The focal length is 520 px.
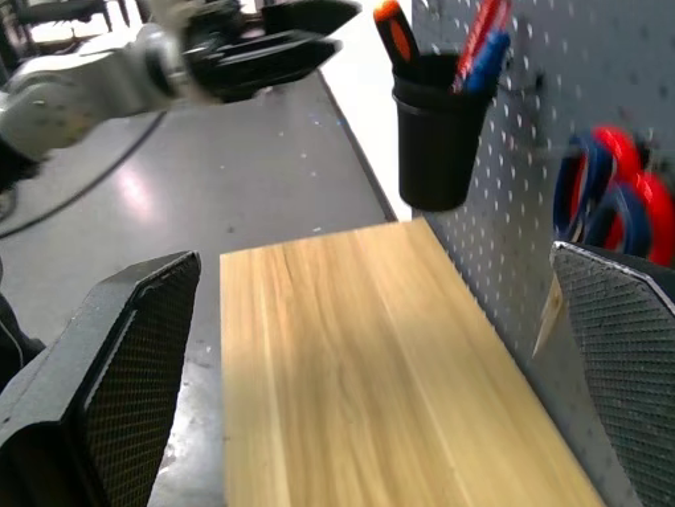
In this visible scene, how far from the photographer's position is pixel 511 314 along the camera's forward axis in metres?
0.53

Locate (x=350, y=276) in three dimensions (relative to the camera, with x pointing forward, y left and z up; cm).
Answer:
(64.6, -1.6, -2.7)

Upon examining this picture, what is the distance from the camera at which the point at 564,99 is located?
0.35 meters

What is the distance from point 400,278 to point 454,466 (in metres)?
0.25

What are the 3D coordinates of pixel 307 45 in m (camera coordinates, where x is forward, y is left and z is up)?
(0.343, 0.020, 0.139)

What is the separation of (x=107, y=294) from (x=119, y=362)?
0.01 m

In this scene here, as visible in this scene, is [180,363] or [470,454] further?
[470,454]

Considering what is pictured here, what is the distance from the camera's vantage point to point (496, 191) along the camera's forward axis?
0.51m

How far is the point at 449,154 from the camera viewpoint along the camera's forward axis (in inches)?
15.62

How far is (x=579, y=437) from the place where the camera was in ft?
1.43

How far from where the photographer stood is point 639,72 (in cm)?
28.1

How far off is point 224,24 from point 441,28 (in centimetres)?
28.3

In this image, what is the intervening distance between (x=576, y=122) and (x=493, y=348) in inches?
9.85

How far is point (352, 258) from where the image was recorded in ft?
2.21

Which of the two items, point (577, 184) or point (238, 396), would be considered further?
point (238, 396)

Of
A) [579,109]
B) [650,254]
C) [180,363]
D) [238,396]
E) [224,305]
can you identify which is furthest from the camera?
[224,305]

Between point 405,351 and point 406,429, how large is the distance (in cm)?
9.1

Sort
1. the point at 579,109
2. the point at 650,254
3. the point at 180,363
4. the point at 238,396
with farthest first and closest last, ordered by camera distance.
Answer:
1. the point at 238,396
2. the point at 579,109
3. the point at 650,254
4. the point at 180,363

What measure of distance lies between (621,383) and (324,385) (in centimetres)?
44.1

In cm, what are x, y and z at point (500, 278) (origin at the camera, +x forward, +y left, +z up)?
(53.4, -16.6, -2.5)

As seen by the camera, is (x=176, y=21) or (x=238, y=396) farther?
(x=238, y=396)

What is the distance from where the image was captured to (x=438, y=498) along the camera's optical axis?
1.329 ft

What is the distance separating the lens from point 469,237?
0.61 meters
